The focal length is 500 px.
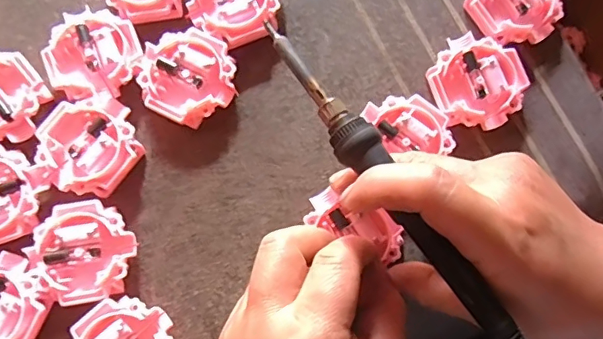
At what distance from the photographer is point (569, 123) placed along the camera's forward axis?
282 mm

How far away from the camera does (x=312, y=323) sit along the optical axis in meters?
0.197

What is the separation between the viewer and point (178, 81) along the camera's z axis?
0.956 feet

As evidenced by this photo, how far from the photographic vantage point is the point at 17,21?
31.8 cm

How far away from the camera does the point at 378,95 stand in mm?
295

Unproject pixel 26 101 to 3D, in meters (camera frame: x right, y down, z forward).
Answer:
(-0.151, -0.037, 0.290)

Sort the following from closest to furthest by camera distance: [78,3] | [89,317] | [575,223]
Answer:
[575,223] → [89,317] → [78,3]

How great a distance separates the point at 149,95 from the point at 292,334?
0.528 feet

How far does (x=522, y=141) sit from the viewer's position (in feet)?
0.929

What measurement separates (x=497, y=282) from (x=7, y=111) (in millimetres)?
269

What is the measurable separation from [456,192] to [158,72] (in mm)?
181

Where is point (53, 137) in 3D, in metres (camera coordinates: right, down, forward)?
(-0.135, -0.017, 0.285)

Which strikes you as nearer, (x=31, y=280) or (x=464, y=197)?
(x=464, y=197)

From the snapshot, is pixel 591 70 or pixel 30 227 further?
pixel 591 70

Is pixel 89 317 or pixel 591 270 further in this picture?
pixel 89 317

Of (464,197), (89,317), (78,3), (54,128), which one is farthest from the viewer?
(78,3)

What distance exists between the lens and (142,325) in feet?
0.847

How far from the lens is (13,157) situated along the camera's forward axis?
283 mm

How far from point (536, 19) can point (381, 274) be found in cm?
17.5

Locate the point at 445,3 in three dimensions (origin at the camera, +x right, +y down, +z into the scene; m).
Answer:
(0.088, -0.100, 0.306)

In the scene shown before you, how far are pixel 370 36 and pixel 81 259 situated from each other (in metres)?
0.205

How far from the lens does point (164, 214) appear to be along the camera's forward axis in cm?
28.3

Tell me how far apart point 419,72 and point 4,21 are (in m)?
0.251
